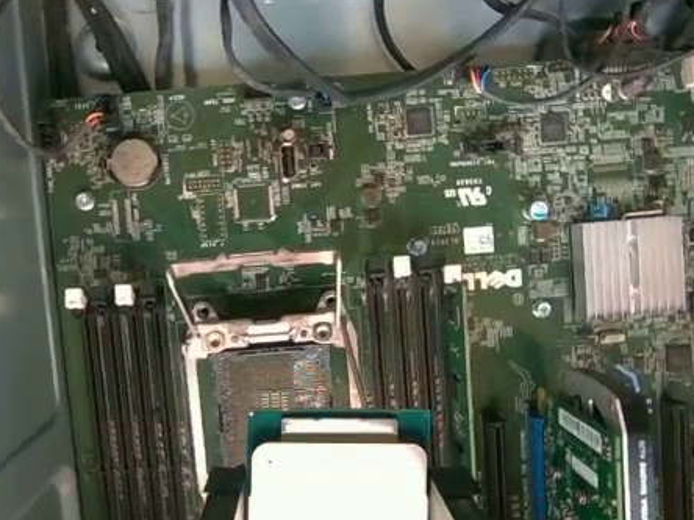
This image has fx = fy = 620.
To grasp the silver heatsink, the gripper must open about 47mm.
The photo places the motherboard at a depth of 275mm.
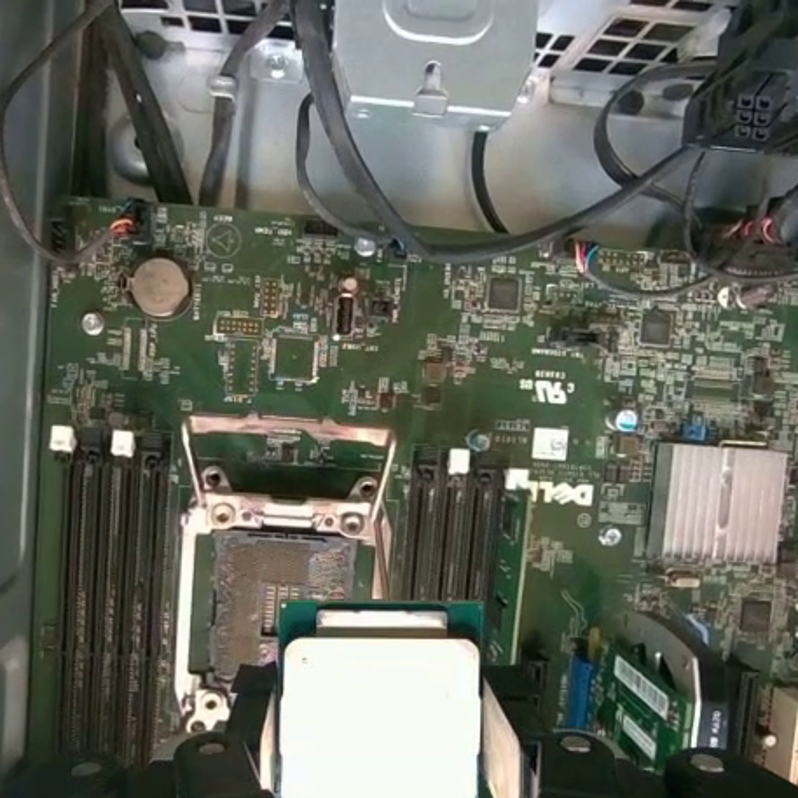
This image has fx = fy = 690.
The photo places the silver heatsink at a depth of 252mm.
